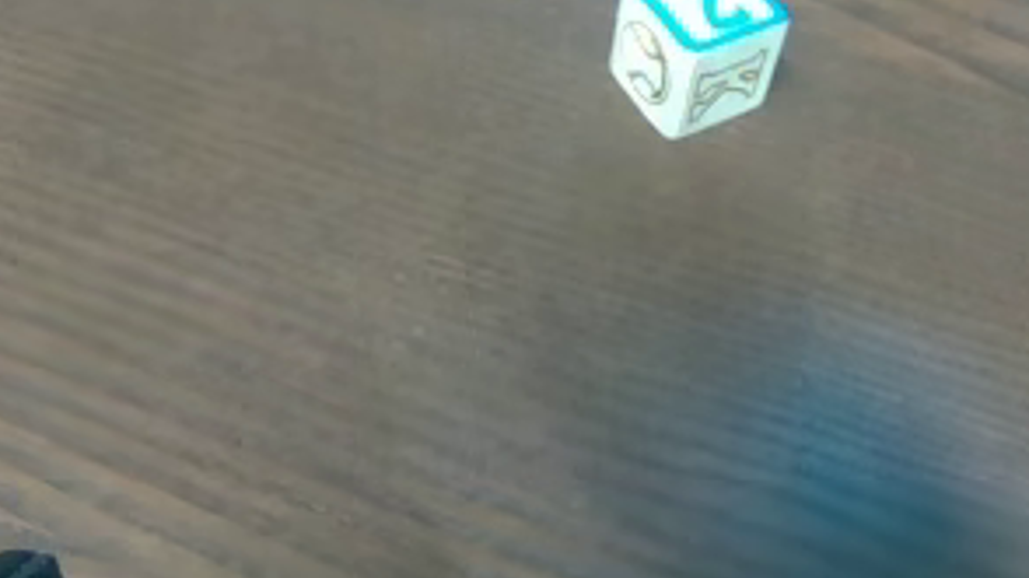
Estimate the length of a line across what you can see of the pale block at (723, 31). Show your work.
Real span: about 4.3 cm
Endpoints: (615, 67), (784, 11)
Apparent span = sqrt((784 - 615)^2 + (67 - 11)^2) = 178 px
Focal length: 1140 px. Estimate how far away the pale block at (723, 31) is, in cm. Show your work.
Depth = focal length * real span / apparent span = 1140 * 4.3 / 178 = 27.5 cm
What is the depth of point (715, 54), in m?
0.257
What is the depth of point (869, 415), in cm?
23.8
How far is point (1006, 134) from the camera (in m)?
0.291
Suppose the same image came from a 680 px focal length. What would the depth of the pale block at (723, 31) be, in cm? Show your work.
Depth = focal length * real span / apparent span = 680 * 4.3 / 178 = 16.4 cm
